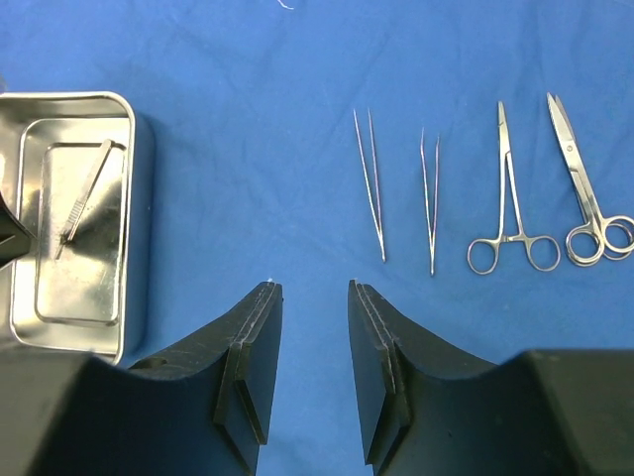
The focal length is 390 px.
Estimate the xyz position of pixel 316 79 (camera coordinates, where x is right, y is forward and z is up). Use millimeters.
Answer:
(1, 339, 137)

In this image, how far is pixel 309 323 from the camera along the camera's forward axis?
1.091 ft

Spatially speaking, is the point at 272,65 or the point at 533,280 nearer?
the point at 533,280

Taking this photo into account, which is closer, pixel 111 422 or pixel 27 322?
pixel 111 422

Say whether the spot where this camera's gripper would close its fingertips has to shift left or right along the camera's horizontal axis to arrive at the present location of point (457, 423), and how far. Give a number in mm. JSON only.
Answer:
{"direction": "right", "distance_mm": 20}

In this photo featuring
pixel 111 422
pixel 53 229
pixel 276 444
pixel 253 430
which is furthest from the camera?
pixel 53 229

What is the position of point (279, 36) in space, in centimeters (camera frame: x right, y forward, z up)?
(-3.1, 34.5, 17.8)

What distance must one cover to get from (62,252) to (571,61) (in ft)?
1.567

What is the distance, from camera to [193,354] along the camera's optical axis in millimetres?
77

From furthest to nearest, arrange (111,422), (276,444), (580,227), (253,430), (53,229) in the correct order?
1. (53,229)
2. (276,444)
3. (580,227)
4. (253,430)
5. (111,422)

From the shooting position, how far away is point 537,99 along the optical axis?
0.311 meters

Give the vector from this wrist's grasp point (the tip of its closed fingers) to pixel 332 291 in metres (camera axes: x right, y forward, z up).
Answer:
(0.018, 0.182, -0.027)

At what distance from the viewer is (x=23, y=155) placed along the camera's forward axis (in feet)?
1.254

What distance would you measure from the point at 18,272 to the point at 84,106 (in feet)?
0.581

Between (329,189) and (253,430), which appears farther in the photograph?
(329,189)

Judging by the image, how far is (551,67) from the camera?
0.310 m

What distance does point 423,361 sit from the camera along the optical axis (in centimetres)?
7.3

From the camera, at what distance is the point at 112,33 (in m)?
0.368

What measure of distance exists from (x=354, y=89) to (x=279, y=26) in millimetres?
90

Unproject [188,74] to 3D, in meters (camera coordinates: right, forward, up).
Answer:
(-0.116, 0.357, 0.149)

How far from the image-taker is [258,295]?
124 millimetres

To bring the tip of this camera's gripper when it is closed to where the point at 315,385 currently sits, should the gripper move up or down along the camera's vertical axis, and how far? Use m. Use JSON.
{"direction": "down", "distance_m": 0.107}

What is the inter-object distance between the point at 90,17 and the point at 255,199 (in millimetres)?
244

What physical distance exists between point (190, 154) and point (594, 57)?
13.59 inches

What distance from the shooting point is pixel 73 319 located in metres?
0.368

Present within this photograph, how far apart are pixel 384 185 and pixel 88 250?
11.10 inches

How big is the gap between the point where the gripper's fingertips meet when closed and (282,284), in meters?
0.191
